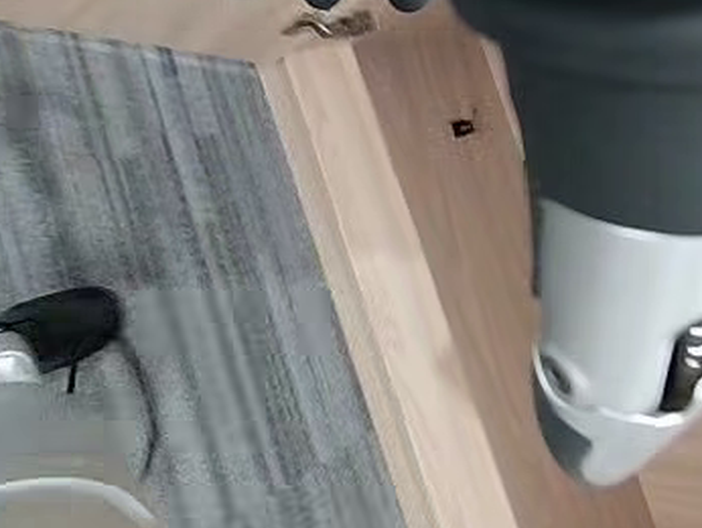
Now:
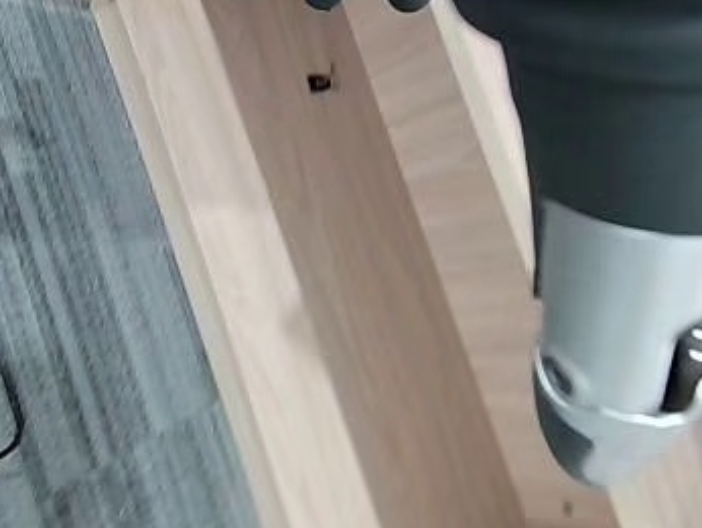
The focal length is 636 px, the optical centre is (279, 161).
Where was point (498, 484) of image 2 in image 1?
[636, 520]
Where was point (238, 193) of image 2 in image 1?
[393, 240]
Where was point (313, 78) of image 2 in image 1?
[456, 123]
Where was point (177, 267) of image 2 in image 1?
[333, 305]
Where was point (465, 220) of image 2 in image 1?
hidden
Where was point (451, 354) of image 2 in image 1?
hidden
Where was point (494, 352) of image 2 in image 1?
hidden
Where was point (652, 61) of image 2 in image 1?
on the gripper
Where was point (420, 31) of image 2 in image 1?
hidden
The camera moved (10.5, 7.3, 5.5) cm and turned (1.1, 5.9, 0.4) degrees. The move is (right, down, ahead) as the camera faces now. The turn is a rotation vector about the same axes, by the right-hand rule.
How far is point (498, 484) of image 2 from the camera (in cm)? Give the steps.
In image 1: (636, 520)
Lens distortion: small
With the camera's turn undone = (636, 520) rotated by (-1.1, -5.9, -0.4) degrees = (560, 515)
Parallax in x = 560 − 498 = 62 px
Pixels from centre = 560 − 279 = 281 px
Depth = (focal length × move right − pixels from centre × move ahead) / parallax = (636 × 10.5 − 281 × 5.5) / 62 = (6678 − 1545.5) / 62 = 5132.5 / 62 = 82.8 cm
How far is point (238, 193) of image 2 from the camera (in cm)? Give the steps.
In image 1: (393, 240)
Lens distortion: small
With the camera's turn undone = (393, 240) rotated by (-1.1, -5.9, -0.4) degrees = (327, 251)
Parallax in x = 327 − 238 = 89 px
Pixels from centre = 327 − 279 = 48 px
Depth = (focal length × move right − pixels from centre × move ahead) / parallax = (636 × 10.5 − 48 × 5.5) / 89 = (6678 − 264) / 89 = 6414 / 89 = 72.1 cm
